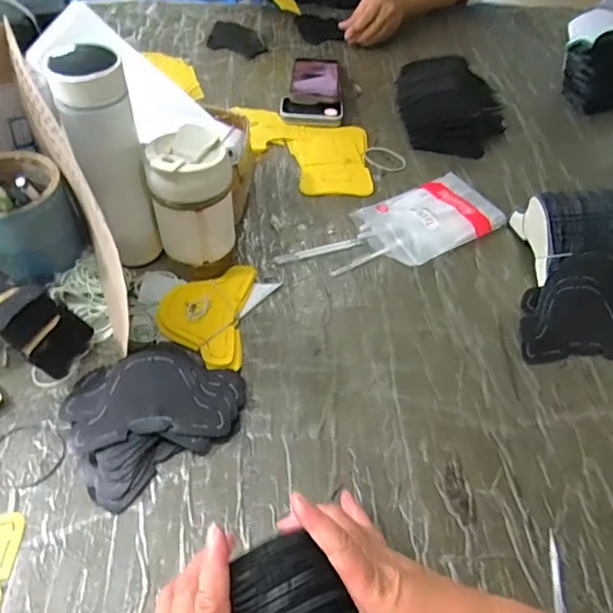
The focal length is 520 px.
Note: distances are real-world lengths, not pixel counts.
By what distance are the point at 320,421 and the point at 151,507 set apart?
163mm

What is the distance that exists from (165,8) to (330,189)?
57.6 cm

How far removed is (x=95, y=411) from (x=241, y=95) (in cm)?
57.4

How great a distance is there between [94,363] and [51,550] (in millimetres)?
173

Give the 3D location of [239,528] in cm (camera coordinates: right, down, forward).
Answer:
(-5.4, 18.1, 42.4)

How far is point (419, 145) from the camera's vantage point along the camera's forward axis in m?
0.762

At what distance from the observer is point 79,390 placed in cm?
48.3

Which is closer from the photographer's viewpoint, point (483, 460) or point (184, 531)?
point (184, 531)

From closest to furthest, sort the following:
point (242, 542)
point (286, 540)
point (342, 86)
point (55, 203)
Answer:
point (286, 540), point (242, 542), point (55, 203), point (342, 86)

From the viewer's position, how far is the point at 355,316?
572mm

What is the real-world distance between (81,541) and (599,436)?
1.525ft

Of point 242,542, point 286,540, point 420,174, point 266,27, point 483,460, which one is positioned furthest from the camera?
point 266,27

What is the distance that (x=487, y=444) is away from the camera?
0.478 meters

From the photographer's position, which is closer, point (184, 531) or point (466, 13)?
point (184, 531)

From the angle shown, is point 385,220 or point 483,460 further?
point 385,220

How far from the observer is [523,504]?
1.452 feet

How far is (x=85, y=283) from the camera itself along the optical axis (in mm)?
567

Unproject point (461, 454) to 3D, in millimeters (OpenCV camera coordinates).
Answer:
(140, 134, 470)

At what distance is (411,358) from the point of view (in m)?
0.534

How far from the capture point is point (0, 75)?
1.807 ft

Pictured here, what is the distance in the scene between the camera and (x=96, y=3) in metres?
0.972

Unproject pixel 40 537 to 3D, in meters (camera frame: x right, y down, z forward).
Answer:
(-0.212, 0.183, 0.414)

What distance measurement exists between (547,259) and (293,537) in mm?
422
